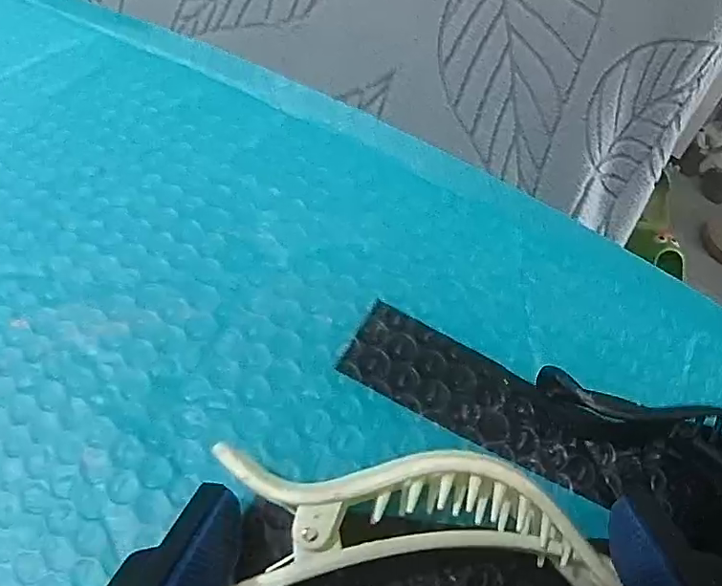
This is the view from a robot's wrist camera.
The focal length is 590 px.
Relative to the camera, the surface at (310, 242) sits at a depth of 16.4 cm.
Looking through the camera, the surface at (173, 471) is about 12.7 cm away.
The surface at (237, 342) is at a depth of 14.7 cm.
The distance between the lens and the surface at (546, 182) is 29.3 cm.
The camera is separated from the surface at (372, 64) by 29.5 cm.
Seen from the camera, the surface at (482, 75) lies at a depth of 27.9 cm.
